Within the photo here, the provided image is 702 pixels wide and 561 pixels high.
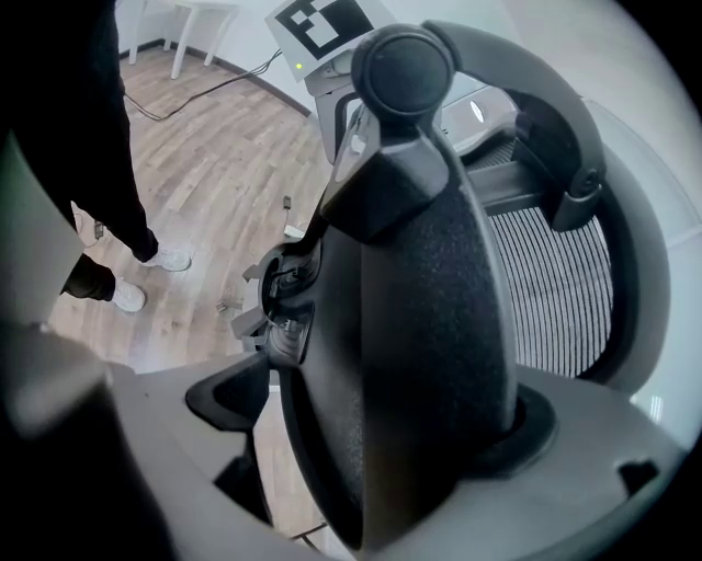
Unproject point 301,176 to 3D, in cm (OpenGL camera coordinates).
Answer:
(-41.6, 81.4, -119.1)

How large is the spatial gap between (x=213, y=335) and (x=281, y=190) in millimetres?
1014

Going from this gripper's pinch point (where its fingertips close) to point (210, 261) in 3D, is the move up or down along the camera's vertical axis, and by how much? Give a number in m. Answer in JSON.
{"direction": "up", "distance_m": 0.134}

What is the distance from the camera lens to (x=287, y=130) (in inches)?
46.37

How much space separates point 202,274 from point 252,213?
468 mm

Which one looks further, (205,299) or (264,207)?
(264,207)

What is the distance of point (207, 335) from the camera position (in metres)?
0.61

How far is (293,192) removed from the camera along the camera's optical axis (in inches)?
44.07

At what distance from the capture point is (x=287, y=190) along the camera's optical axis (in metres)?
1.09

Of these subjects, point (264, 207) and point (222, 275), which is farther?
point (264, 207)

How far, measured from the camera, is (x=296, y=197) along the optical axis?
3.708 ft

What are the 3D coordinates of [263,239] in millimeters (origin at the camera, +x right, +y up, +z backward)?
(-535, 228, -916)

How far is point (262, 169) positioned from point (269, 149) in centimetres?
23.7

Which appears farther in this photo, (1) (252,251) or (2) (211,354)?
(1) (252,251)

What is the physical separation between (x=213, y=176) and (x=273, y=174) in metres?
0.42

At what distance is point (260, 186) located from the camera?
3.106 feet

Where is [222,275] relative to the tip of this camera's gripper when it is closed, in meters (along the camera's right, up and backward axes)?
(-0.666, 0.061, -0.618)

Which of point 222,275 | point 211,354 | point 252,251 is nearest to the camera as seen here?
point 211,354

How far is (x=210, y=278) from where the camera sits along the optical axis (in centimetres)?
67.9

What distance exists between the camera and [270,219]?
3.171 feet

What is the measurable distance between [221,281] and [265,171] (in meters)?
0.83

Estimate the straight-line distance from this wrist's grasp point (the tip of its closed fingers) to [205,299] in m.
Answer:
0.90

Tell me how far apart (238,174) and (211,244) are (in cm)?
51.7

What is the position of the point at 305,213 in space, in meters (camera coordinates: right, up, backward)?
(-0.349, 0.476, -1.158)

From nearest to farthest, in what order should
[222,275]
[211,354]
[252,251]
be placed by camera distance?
[211,354] < [222,275] < [252,251]

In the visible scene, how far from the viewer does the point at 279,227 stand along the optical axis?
1.00 m
